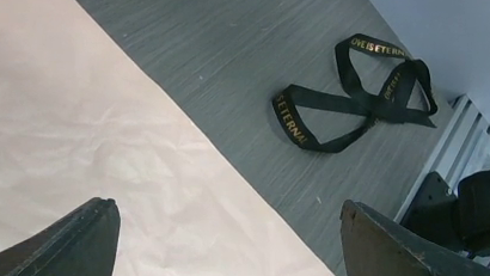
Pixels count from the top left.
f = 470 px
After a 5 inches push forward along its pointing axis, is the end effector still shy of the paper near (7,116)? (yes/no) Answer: Yes.
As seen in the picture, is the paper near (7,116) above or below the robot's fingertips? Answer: Above.
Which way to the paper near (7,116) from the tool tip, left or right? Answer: Left.
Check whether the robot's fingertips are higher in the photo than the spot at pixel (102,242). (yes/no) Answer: Yes.
